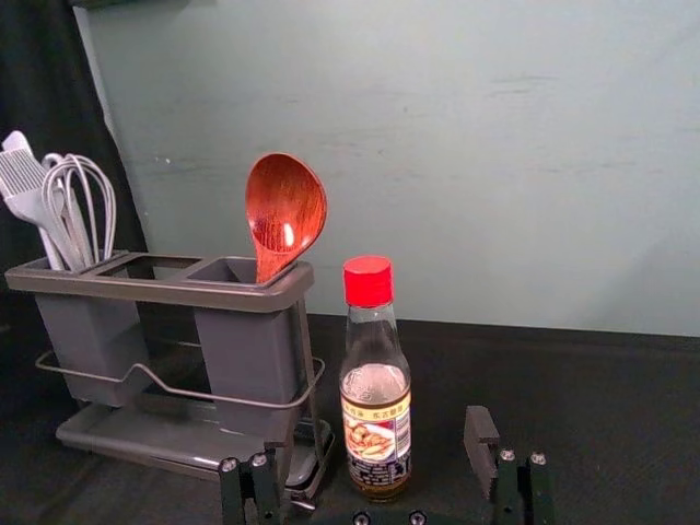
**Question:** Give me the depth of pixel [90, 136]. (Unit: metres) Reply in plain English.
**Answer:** Approximately 0.859 m.

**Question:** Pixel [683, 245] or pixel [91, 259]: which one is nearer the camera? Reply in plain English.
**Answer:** Pixel [91, 259] is the nearer one.

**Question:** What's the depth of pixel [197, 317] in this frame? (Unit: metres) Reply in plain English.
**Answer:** I'd say 0.288 m.

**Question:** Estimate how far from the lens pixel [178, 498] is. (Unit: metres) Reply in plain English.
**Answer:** Around 0.317 m.

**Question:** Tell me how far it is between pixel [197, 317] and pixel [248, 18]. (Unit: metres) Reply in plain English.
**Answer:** It's about 0.663 m.

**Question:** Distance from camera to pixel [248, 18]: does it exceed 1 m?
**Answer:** no

